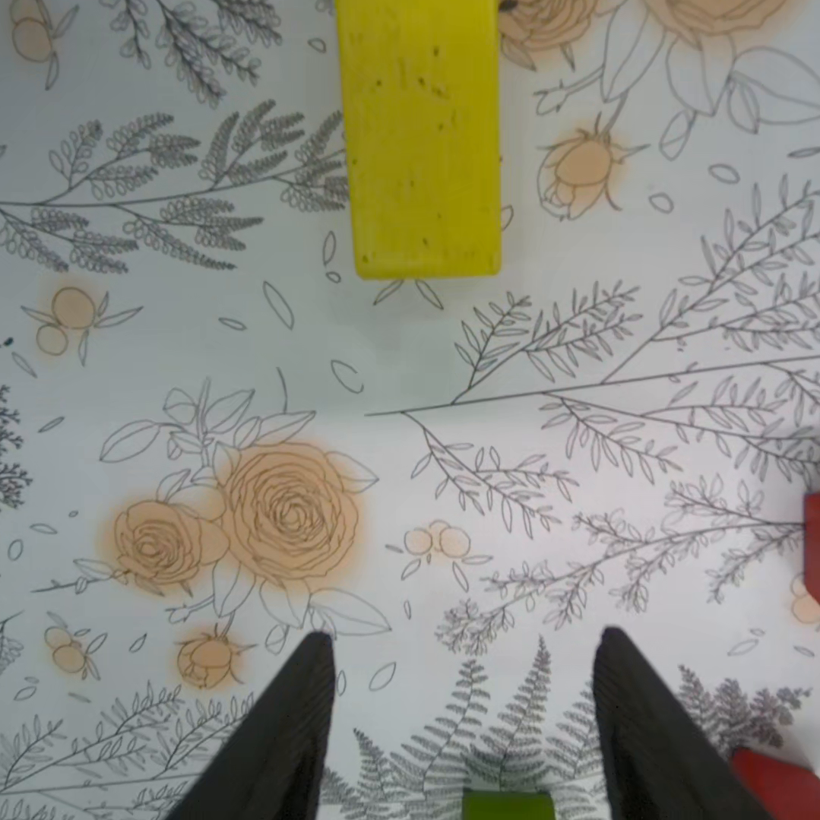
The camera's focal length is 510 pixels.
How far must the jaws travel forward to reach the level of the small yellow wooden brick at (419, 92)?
1.7in.
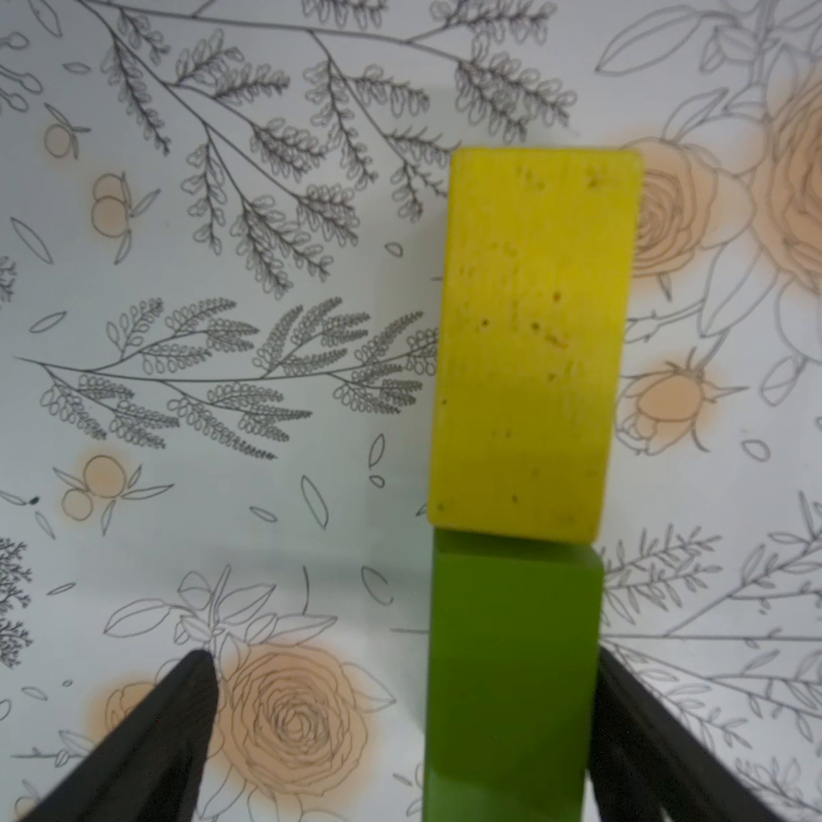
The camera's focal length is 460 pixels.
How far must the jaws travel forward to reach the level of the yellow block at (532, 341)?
0.4in.
